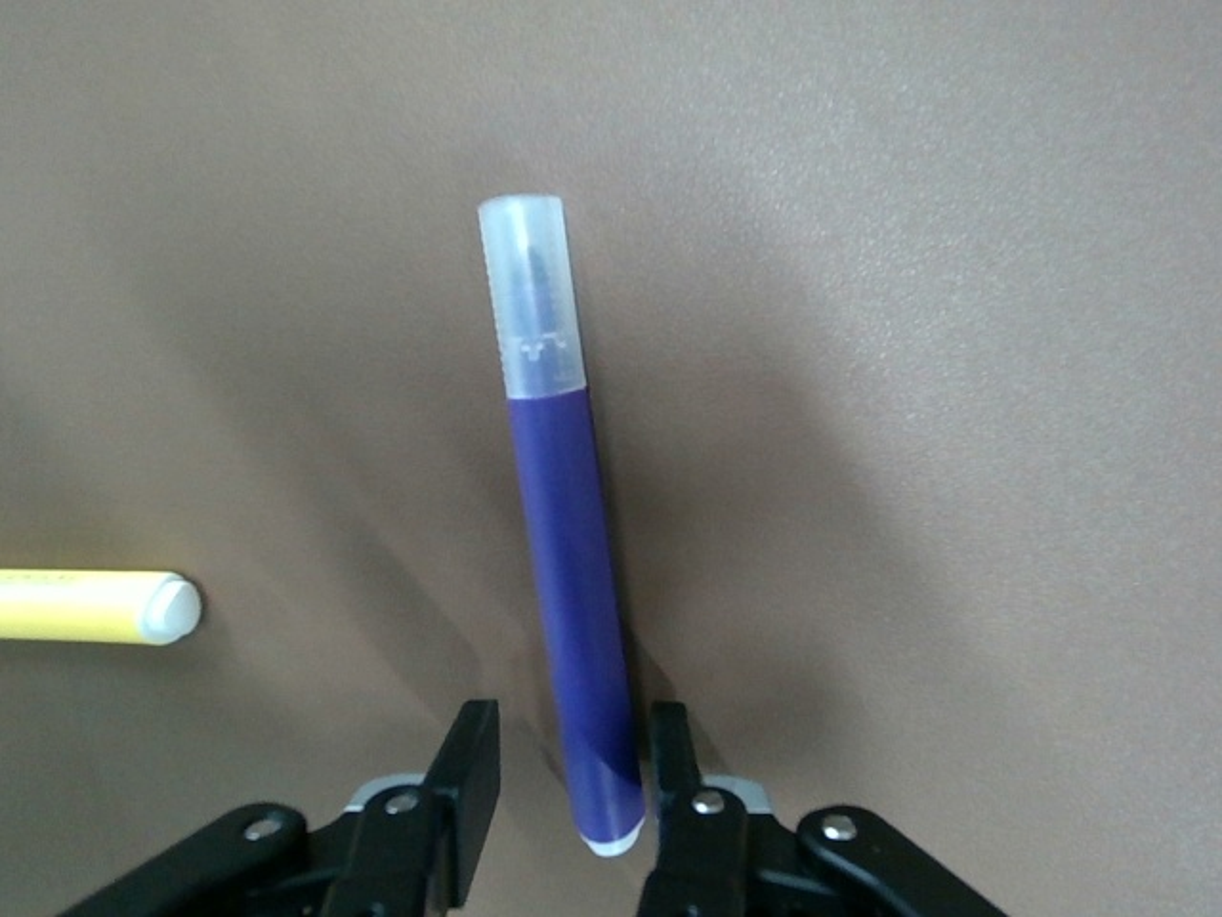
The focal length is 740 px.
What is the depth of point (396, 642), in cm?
15.9
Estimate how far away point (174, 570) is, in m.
0.163
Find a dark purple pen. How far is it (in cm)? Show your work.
Pixel: (571, 575)
Edges: (518, 194), (614, 854)
Apparent size = sqrt((614 - 518)**2 + (854 - 194)**2) = 667 px
Actual size ~ 13.1 cm
Depth = focal length * actual size / apparent size = 740 * 13.1 / 667 = 14.5 cm
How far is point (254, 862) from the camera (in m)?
0.102
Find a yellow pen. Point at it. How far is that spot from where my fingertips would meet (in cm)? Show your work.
Where the fingertips would meet: at (570, 746), depth ~ 16.4 cm
Yellow pen: at (96, 606), depth ~ 15.5 cm
Ahead = object depth - fingertip depth = 15.5 - 16.4 = -0.9 cm
Right of the fingertips ~ -10.0 cm
Down from the fingertips ~ -3.3 cm
Straight-line distance = sqrt(ahead**2 + right**2 + down**2) = sqrt((-0.9)**2 + (-10.0)**2 + (-3.3)**2) = 10.6 cm
